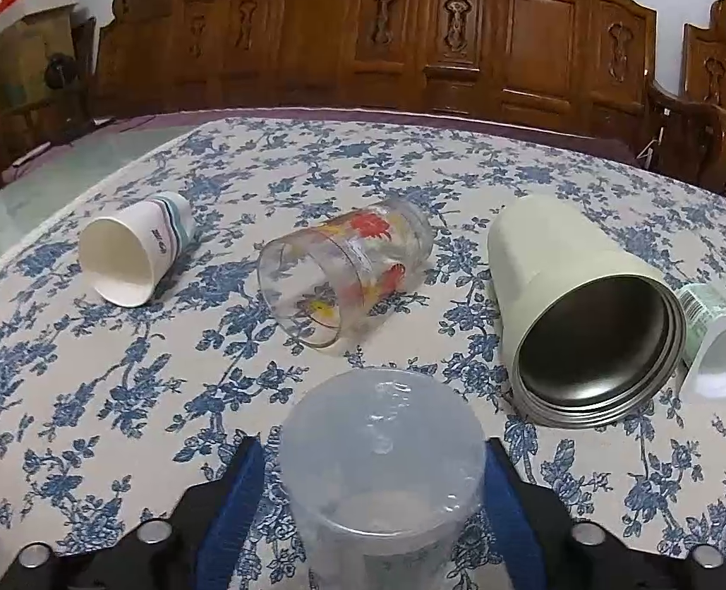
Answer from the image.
How far are the surface at [4, 259] and the surface at [70, 182] from each other in cm? No need to be exact.
About 24 cm
What distance separates the surface at [70, 182] from the camera in cm? No need to be exact.
About 56 cm
How much farther from the viewer is the surface at [4, 259] than the surface at [350, 388] in cm? No need to be exact.
About 25 cm
Give me the difference in range between the surface at [410, 133] and the surface at [391, 384], the first being farther. I need it in cm. No need to be exact.
About 49 cm
So how far away from us is the surface at [230, 452] in this picture in cm? No need to be exact.
About 19 cm
Guess how far the surface at [121, 320] is from the lens. I need it in cm. No need to be exact.
About 28 cm
dist the surface at [350, 388] to the surface at [230, 452] in cm? No need to be exact.
About 11 cm
